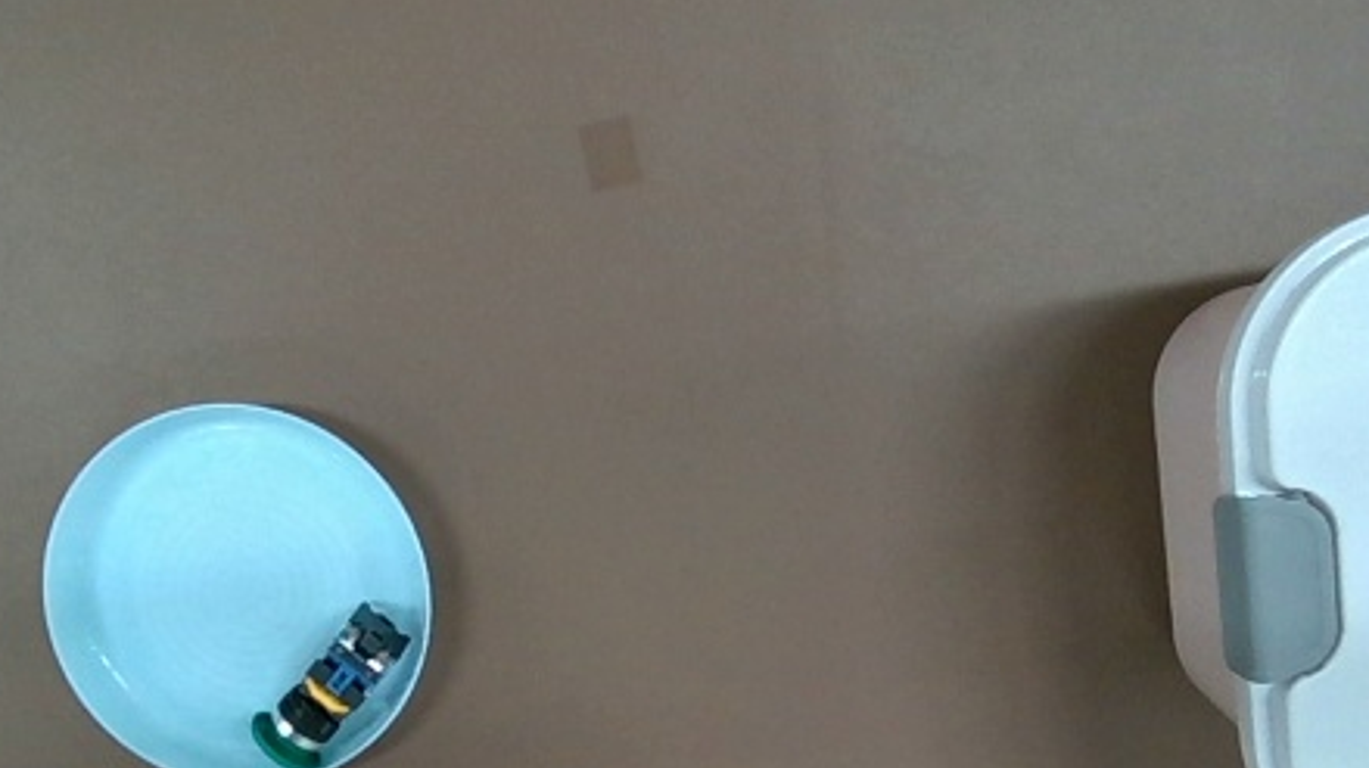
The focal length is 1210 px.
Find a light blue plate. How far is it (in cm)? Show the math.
Location: (222, 536)
Edges: (45, 596), (430, 596)
Size in the image = 430 - 45 = 385 px
Actual size ≈ 18.6 cm
Distance from the camera = focal length · actual size / size in the image = 1210 · 18.6 / 385 = 58.5 cm
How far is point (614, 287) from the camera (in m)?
0.551
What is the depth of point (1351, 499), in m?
0.392
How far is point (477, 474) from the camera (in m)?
0.568
